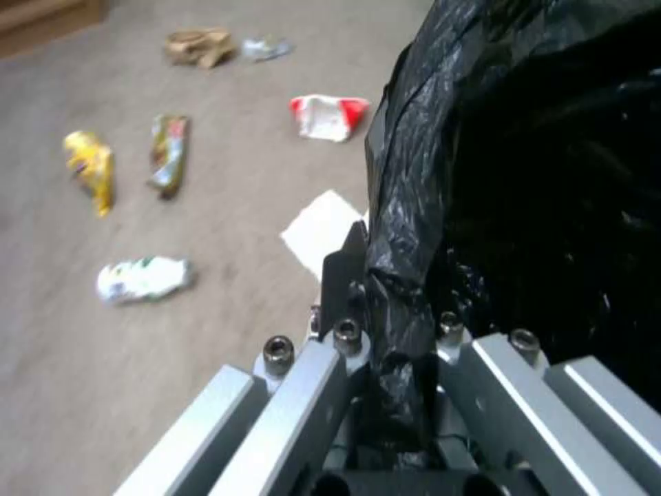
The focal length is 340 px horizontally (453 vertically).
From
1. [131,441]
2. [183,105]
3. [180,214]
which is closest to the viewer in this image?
[131,441]

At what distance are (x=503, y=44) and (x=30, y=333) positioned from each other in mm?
726

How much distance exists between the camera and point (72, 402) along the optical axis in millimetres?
490

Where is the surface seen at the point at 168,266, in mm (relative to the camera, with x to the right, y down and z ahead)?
(-265, 17, 551)

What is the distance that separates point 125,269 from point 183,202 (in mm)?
143

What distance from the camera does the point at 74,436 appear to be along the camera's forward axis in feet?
1.532

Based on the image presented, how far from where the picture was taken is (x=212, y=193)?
645 millimetres

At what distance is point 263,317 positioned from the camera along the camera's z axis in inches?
20.20

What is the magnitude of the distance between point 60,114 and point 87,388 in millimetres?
633

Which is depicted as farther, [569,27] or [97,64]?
[97,64]

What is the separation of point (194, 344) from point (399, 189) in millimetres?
465

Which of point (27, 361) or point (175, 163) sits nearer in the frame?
point (27, 361)

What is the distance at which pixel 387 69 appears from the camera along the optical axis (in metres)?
0.754

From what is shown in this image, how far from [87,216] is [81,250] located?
0.215 ft

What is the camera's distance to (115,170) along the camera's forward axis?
0.716 m

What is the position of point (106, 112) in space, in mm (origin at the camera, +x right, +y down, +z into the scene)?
(-552, -260, 824)

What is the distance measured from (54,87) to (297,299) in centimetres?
89.6

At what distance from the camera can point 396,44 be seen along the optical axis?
793 mm

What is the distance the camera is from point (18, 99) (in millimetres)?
902

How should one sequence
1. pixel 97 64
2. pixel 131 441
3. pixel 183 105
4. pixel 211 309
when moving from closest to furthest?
1. pixel 131 441
2. pixel 211 309
3. pixel 183 105
4. pixel 97 64

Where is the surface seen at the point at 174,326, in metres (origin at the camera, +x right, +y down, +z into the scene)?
(-0.243, 0.086, 0.525)

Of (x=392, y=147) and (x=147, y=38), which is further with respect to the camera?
(x=147, y=38)

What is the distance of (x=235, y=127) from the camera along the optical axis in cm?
73.0
